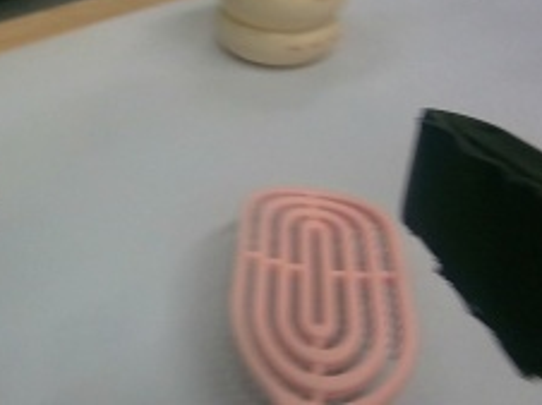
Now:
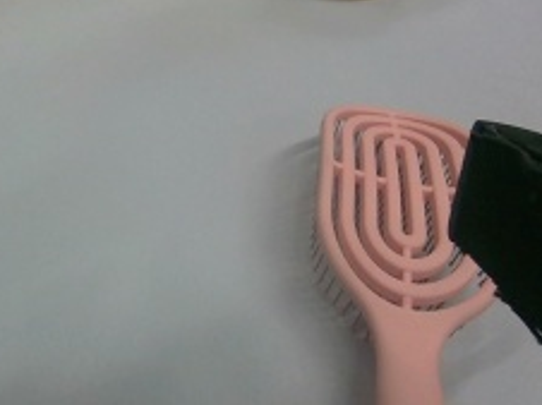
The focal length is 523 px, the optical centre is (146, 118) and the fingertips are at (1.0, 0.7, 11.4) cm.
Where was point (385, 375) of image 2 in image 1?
out of view
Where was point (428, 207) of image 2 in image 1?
[340, 293]
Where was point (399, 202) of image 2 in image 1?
[312, 290]
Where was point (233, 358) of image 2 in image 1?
out of view
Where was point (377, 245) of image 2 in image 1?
[289, 338]
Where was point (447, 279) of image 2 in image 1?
[358, 366]
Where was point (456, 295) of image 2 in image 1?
[368, 384]
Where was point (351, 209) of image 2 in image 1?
[264, 301]
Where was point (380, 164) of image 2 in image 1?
[296, 250]
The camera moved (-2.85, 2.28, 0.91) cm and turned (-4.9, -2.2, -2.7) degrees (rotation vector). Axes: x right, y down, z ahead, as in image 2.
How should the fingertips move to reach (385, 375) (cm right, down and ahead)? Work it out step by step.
In image 1: out of view, so can't triangulate
Depth by eye ≈ 17.2 cm
Right of the camera ≈ 7.9 cm
Down from the camera ≈ 8.6 cm
From the fingertips = (right, down, depth) − fingertips = (7.9, 8.6, 17.2) − (1.0, 0.7, 11.4) = (6.9, 7.9, 5.8) cm
Between the fingers? no
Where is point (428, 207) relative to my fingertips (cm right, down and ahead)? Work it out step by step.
In image 1: (340, 293)
Lens distortion: small
With the camera's turn undone = (340, 293) rotated by (4.9, 2.2, 2.7) degrees = (351, 256)
Shift in x = 351 − 428 = -77 px
Pixels from centre = 351 − 146 = 205 px
Depth = (focal length × move right − pixels from centre × move ahead) ÷ shift = (523 × (-2.85) − 205 × 0.91) ÷ (-77) = (-1490.55 − 186.55) ÷ (-77) = -1677.1 ÷ (-77) = 21.8 cm
Right of the camera = (x − centre x) × depth ÷ focal length = (428 − 146) × 21.8 ÷ 523 = 11.8 cm
Down from the camera = (y − centre y) × depth ÷ focal length = (207 − 118) × 21.8 ÷ 523 = 3.7 cm
From the fingertips = (right, down, depth) − fingertips = (11.8, 3.7, 21.8) − (1.0, 0.7, 11.4) = (10.8, 3.0, 10.4) cm
Between the fingers? no
